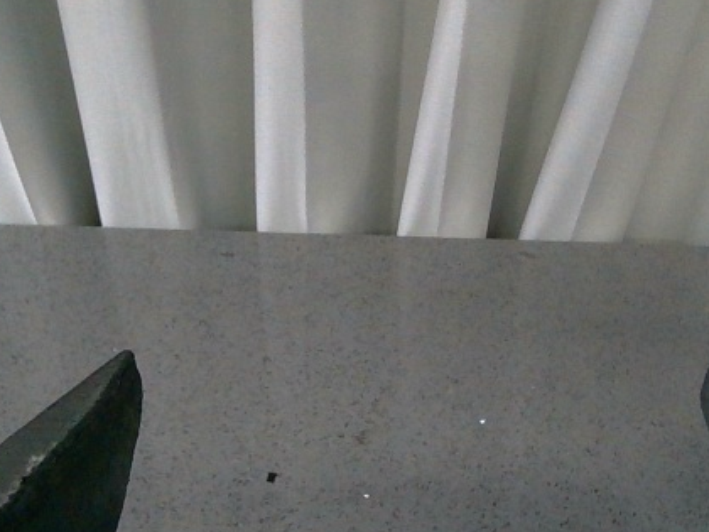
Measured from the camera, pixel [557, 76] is 22.5 in away.
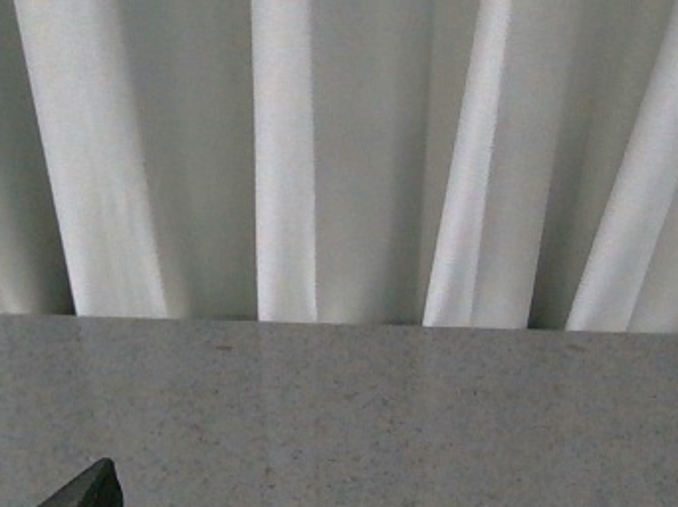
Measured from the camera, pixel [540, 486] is 18.9 in away.
